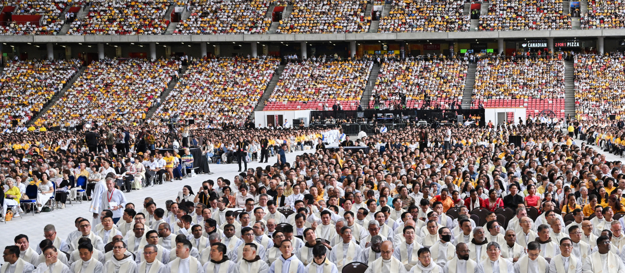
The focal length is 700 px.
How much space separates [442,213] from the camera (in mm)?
11352

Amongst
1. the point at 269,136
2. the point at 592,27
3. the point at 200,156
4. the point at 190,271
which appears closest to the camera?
the point at 190,271

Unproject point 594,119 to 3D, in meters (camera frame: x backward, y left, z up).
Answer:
(-42.28, -17.01, 1.04)

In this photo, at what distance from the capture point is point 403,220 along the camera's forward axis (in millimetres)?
10758

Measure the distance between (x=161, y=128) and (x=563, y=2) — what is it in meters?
36.5

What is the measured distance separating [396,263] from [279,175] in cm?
758

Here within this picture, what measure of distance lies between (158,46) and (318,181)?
177ft

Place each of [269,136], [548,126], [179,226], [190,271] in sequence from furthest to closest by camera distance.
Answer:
[548,126], [269,136], [179,226], [190,271]

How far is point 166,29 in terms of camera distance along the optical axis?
60906mm

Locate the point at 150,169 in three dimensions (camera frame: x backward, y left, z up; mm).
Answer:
(-21672, 5010, -1033)

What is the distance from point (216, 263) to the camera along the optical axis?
871 centimetres

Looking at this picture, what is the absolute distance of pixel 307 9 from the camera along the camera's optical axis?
62344mm

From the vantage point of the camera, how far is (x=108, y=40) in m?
60.2

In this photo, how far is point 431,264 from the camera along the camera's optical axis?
855cm

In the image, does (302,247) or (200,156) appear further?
(200,156)

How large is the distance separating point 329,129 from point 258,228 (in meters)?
29.9

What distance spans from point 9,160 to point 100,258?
14362 millimetres

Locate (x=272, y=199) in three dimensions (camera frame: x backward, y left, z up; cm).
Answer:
(-1272, 72, -116)

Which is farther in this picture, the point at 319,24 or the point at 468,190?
the point at 319,24

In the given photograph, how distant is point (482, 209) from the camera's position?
11477 millimetres

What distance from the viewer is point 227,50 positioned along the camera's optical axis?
65.9 m

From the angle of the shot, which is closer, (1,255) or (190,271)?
(190,271)

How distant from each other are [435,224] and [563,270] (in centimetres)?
201
